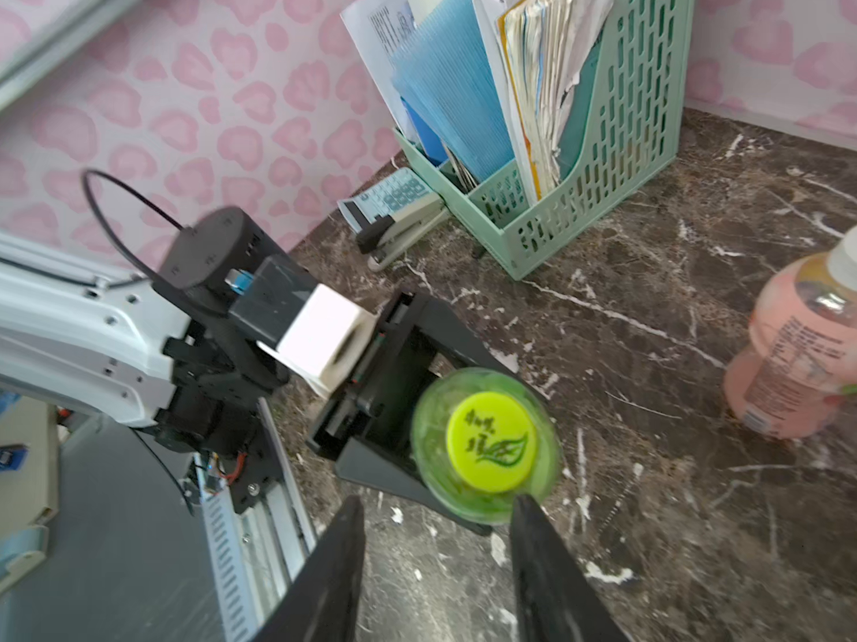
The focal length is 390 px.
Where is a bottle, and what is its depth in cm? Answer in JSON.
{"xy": [840, 311], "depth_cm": 20.3}
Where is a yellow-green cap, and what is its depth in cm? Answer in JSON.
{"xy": [490, 429], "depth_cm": 12.7}
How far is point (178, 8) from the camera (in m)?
0.535
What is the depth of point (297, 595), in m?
0.064
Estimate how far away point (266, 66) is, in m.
0.622
